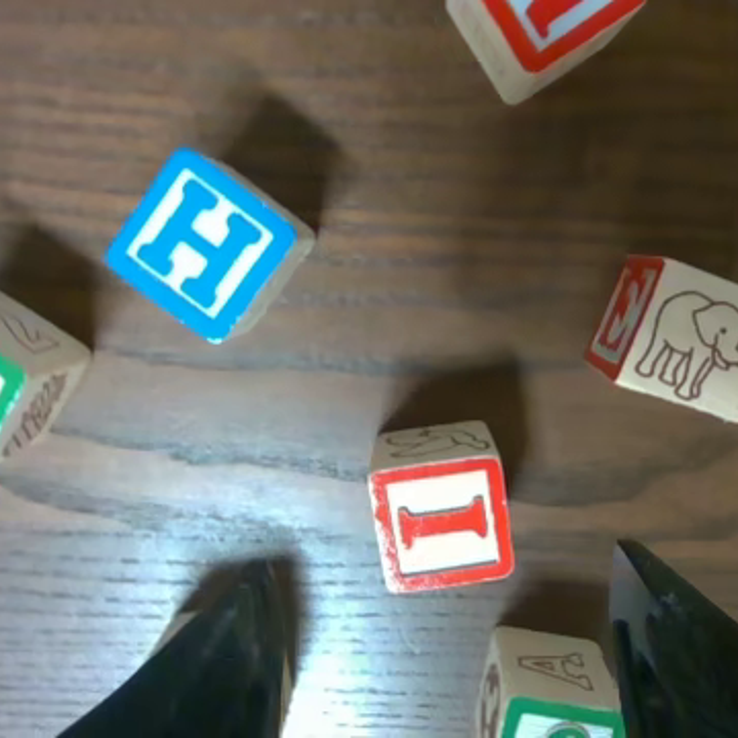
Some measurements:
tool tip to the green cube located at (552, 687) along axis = 0.044 metres.
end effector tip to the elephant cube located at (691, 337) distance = 0.085 metres.
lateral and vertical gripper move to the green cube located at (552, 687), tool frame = 0.031 metres to the right / 0.069 metres down.
